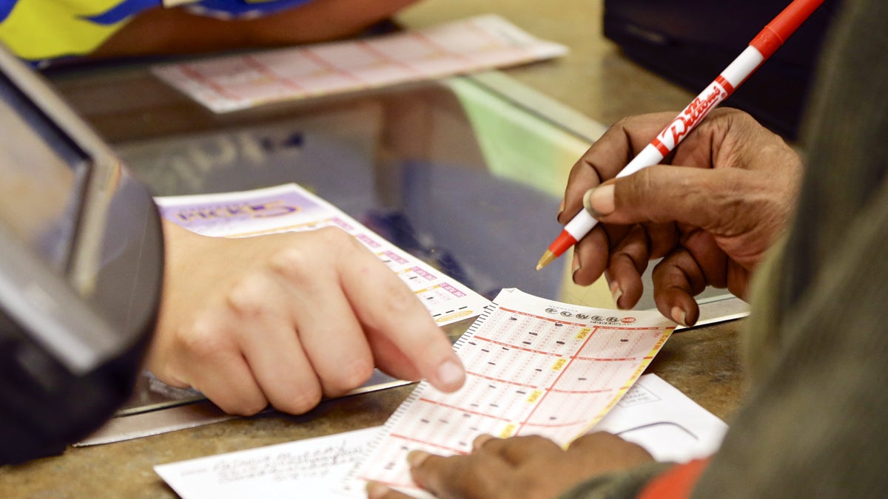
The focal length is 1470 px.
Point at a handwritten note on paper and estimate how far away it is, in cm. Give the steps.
Position in the image: (345, 449)
Opposite edges: (168, 480), (723, 423)
Size in the image = √((723 − 168)² + (480 − 423)²) = 558 px
Actual size ≈ 22.0 cm
Depth = focal length × actual size ÷ size in the image = 1470 × 22.0 ÷ 558 = 58.0 cm
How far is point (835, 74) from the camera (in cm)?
40.5
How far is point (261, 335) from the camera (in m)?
0.593
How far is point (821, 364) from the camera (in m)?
0.397
